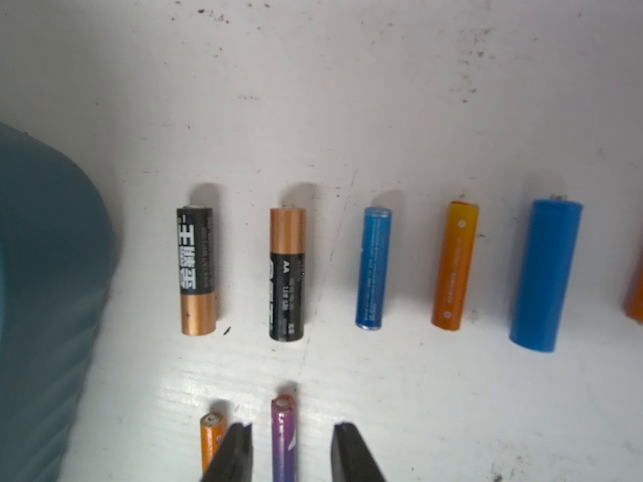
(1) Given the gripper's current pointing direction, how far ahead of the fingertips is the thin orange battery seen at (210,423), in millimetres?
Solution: ~40 millimetres
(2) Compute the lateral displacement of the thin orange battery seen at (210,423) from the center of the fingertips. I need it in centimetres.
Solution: left by 3.2 centimetres
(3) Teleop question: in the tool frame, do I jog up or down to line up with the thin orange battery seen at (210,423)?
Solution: down
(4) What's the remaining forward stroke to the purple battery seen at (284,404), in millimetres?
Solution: ~42 millimetres
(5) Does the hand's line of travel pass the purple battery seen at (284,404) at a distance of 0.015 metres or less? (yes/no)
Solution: no
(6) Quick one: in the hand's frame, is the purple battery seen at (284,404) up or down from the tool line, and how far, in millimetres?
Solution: down by 35 millimetres
